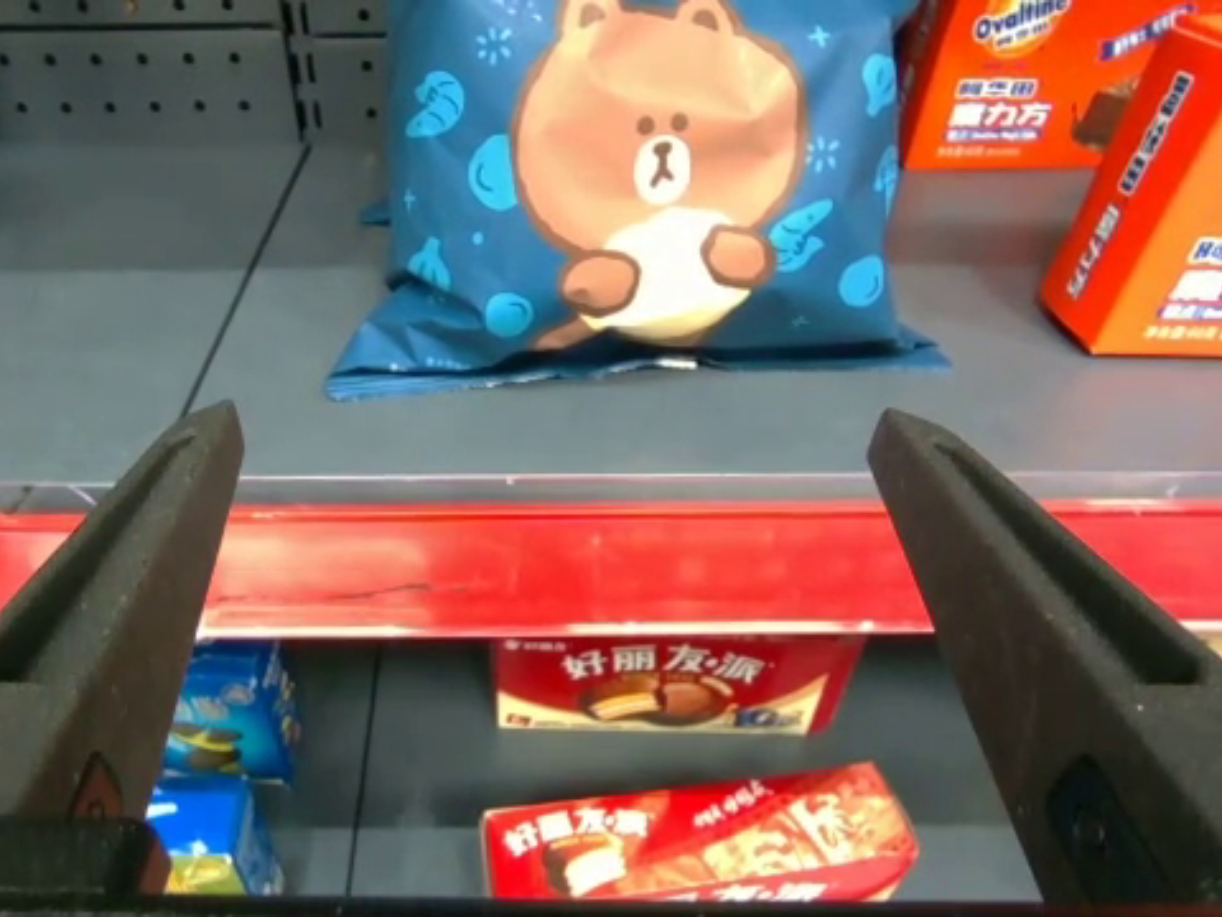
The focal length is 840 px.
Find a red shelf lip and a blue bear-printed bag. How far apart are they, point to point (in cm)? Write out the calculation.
Red shelf lip: at (780, 564), depth: about 24.0 cm
Blue bear-printed bag: at (645, 143), depth: about 23.4 cm
Offset in the image plane: about 12.5 cm
Depth offset = 24.0 - 23.4 = 0.6 cm
Total distance = sqrt(offset in the image plane^2 + depth offset^2) = sqrt(12.5^2 + 0.6^2) = 12.5 cm
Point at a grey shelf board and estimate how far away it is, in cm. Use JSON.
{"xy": [451, 767], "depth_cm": 54.8}
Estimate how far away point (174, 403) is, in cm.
27.5
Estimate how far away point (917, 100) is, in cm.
39.2
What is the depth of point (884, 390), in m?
0.269
